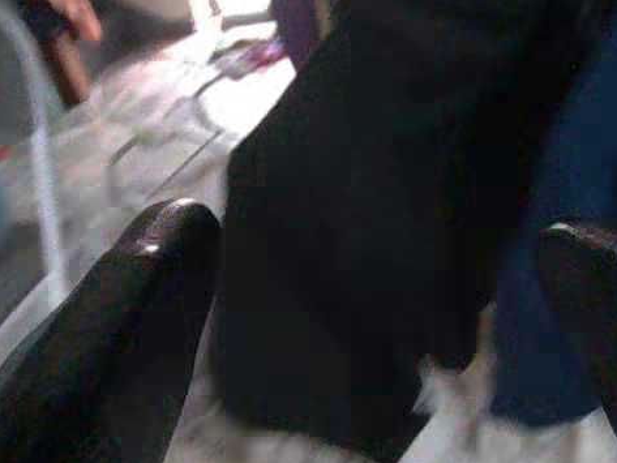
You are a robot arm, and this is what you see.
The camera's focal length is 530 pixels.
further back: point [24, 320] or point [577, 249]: point [24, 320]
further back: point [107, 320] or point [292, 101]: point [292, 101]
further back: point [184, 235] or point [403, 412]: point [403, 412]
